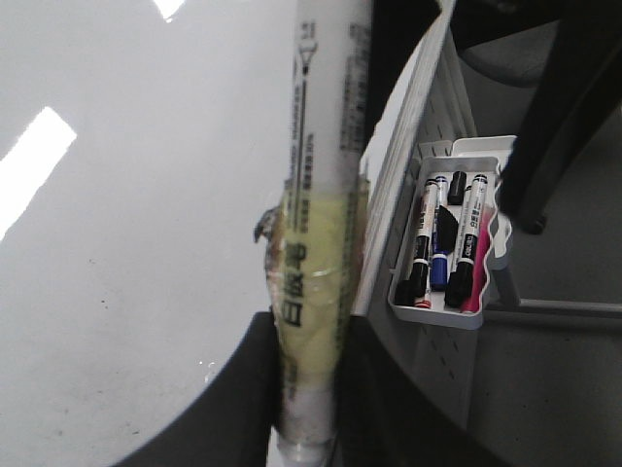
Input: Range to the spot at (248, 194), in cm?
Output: 29.9 cm
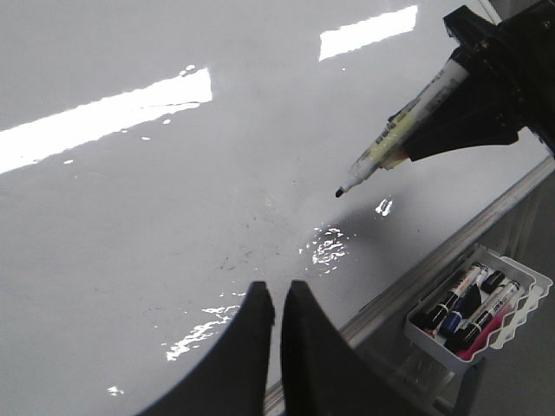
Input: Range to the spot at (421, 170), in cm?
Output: 43.0 cm
